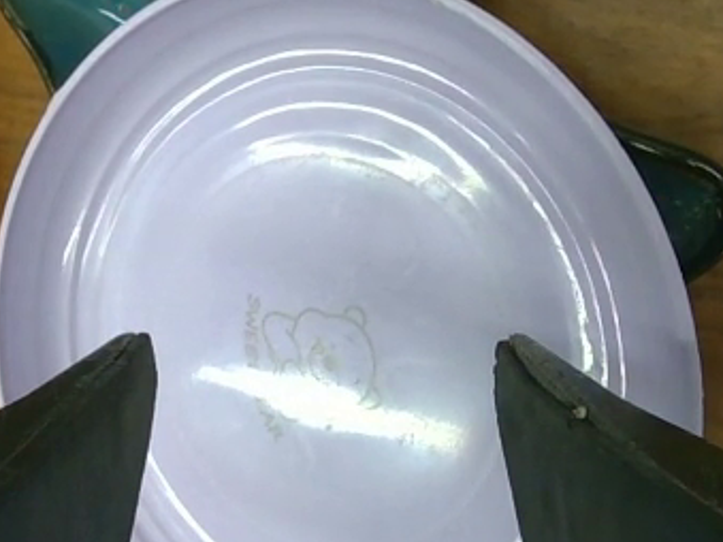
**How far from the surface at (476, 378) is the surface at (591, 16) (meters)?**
0.098m

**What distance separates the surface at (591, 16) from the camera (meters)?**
0.218m

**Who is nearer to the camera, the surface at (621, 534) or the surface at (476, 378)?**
The surface at (621, 534)

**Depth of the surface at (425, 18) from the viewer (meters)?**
0.181m

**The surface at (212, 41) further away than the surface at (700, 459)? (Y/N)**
Y

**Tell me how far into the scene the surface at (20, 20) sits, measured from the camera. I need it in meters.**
0.241m

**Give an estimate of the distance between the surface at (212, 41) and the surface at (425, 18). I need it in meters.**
0.064m

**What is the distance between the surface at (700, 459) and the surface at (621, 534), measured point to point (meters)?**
0.012m

